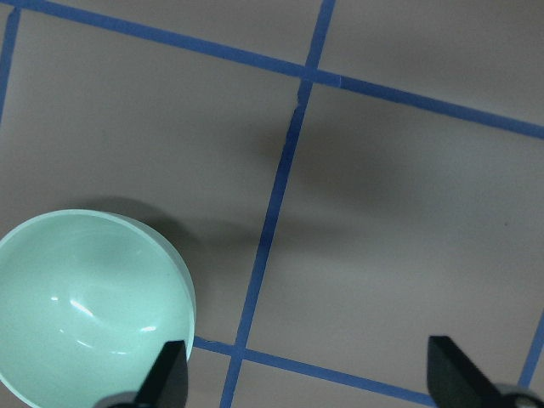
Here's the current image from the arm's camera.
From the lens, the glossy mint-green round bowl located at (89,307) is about 31.9 centimetres away.
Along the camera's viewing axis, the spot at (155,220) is 31.9 centimetres out.
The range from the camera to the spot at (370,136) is 30.3 centimetres.
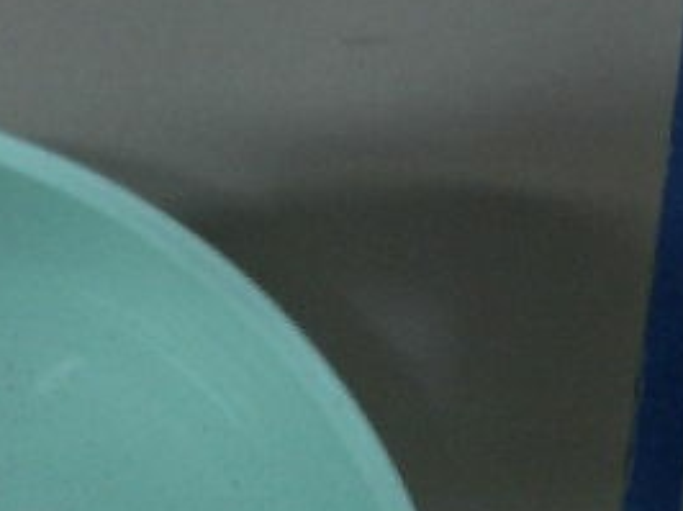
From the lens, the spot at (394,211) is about 19.5 centimetres away.
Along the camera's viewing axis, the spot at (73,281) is 18.8 centimetres out.
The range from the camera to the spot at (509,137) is 19.2 centimetres.
